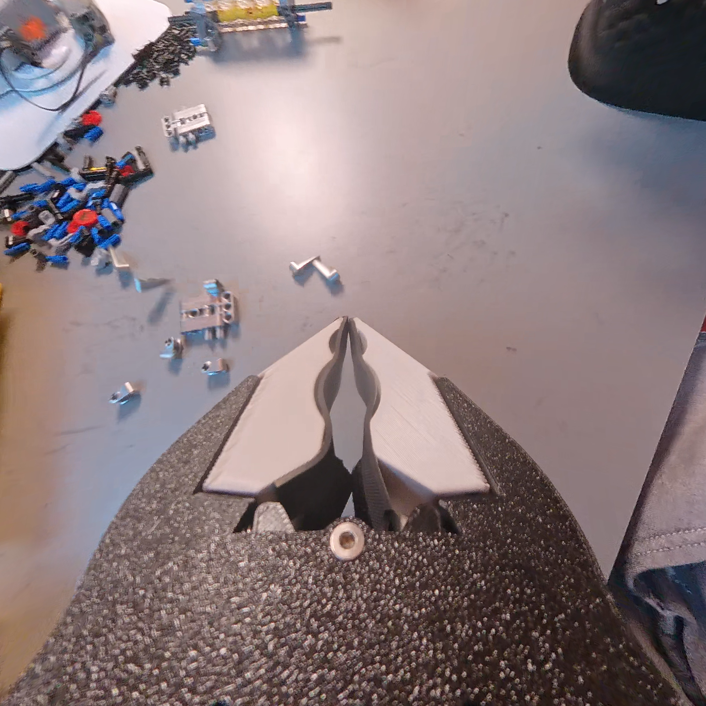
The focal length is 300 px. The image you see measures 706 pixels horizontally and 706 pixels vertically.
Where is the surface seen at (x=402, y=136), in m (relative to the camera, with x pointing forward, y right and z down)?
(0.237, 0.040, -0.173)

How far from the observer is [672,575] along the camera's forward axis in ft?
0.528

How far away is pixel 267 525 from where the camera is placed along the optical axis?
0.058 m

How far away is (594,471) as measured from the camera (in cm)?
16.5

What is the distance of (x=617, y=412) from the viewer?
0.172 metres

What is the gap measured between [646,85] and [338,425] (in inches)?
12.86

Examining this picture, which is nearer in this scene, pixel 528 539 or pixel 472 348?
pixel 528 539

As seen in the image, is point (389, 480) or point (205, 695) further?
point (389, 480)

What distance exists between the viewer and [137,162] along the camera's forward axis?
9.70 inches

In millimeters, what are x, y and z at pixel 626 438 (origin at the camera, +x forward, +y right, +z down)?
(168, 155, 48)

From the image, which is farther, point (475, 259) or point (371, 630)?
point (475, 259)

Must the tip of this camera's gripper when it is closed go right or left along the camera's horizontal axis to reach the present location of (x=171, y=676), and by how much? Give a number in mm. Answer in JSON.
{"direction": "left", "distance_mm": 24}

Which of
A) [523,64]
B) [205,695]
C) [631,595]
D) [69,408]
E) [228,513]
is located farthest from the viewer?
[523,64]

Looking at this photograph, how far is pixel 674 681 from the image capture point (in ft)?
0.537

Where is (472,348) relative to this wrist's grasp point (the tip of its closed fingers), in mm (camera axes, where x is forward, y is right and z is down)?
(36, 76, 11)

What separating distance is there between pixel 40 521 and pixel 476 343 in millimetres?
292

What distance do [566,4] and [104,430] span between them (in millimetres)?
501

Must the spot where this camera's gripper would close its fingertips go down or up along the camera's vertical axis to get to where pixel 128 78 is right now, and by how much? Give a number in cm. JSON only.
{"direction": "up", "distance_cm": 24.4}

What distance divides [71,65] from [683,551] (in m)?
0.578

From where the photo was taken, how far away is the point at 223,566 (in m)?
0.049

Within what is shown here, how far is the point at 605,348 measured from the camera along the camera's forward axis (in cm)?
18.2

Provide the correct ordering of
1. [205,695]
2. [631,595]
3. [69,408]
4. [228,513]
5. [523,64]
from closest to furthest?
1. [205,695]
2. [228,513]
3. [631,595]
4. [69,408]
5. [523,64]

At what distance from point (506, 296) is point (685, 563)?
6.40 inches

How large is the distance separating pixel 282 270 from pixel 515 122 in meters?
0.216

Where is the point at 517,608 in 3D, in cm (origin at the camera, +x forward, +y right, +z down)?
(4.4, 2.5, 3.8)

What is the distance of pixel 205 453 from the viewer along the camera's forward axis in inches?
2.83

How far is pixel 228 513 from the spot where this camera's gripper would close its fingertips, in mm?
107
